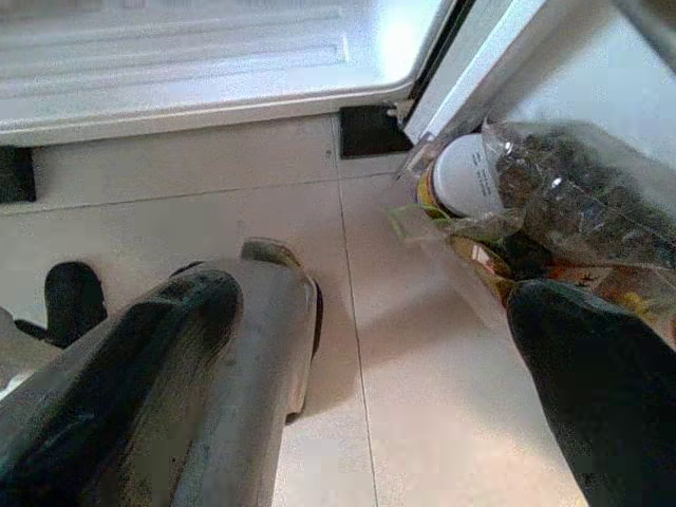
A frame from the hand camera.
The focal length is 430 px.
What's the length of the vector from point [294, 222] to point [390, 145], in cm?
16.9
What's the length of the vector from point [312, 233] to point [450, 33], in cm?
31.3
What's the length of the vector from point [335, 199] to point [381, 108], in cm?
13.7
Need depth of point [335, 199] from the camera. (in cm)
59.6
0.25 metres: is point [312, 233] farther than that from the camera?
Yes
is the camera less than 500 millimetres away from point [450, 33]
Yes
